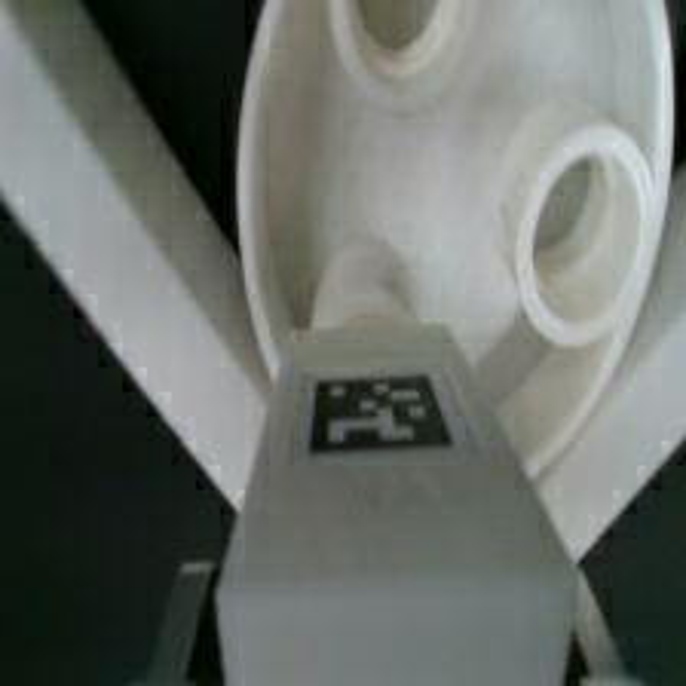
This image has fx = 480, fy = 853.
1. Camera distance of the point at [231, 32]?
13.0 cm
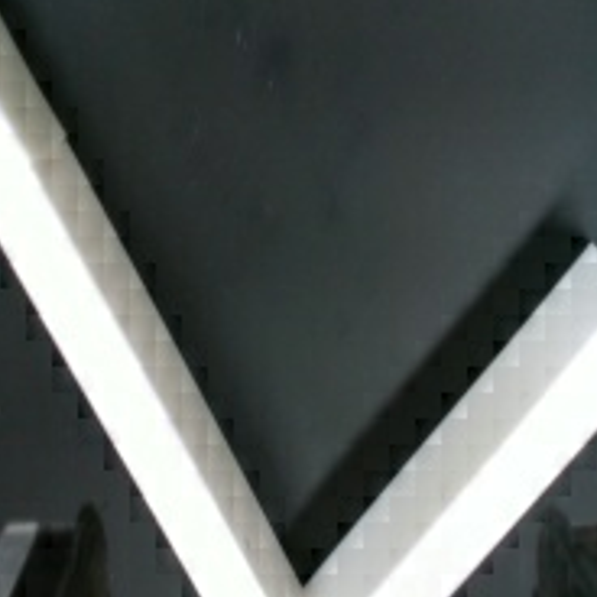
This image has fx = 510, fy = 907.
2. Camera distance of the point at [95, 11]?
18.9 cm
